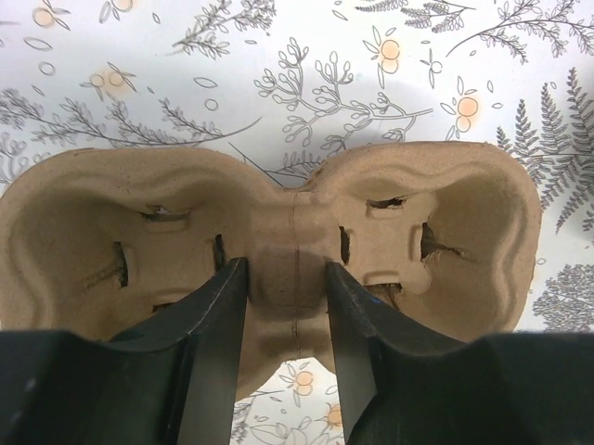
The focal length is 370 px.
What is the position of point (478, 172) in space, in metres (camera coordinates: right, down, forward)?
(0.076, -0.021, 0.146)

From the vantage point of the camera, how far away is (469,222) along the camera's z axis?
0.548ft

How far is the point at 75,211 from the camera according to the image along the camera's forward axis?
14.2 centimetres

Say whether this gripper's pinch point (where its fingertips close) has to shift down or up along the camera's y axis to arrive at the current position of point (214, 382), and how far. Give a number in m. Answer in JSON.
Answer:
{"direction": "down", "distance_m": 0.025}

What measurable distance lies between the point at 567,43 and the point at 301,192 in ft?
0.658

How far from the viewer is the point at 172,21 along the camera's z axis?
0.180m

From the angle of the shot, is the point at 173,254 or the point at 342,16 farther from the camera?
the point at 342,16

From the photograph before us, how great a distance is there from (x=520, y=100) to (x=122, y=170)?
0.224 meters

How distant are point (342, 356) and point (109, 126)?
0.158m

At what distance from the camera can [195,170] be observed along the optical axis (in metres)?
0.136

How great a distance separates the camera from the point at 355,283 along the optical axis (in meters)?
0.117

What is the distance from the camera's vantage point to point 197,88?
0.187m

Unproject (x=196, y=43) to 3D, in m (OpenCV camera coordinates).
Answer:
(-0.047, -0.093, 0.183)

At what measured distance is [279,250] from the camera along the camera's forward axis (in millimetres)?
139

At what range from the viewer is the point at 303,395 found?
0.768 ft

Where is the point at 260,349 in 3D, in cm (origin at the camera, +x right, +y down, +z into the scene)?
(-1.2, 5.1, 15.0)

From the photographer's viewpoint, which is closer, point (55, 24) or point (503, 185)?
point (503, 185)

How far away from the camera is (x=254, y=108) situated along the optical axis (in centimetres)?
19.4

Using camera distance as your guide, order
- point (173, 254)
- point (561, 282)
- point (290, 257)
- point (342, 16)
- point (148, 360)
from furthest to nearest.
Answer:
1. point (561, 282)
2. point (342, 16)
3. point (173, 254)
4. point (290, 257)
5. point (148, 360)

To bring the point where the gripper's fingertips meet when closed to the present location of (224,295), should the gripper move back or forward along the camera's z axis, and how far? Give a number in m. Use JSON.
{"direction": "back", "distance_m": 0.042}

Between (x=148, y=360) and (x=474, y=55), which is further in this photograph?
(x=474, y=55)

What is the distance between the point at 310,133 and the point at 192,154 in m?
0.085

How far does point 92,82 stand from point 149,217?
79 millimetres

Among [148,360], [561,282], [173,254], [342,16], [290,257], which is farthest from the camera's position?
[561,282]

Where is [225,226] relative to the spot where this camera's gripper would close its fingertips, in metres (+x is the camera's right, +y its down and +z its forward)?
(-0.027, -0.018, 0.011)

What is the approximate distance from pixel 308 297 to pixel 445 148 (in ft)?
0.263

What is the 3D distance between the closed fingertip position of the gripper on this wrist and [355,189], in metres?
0.044
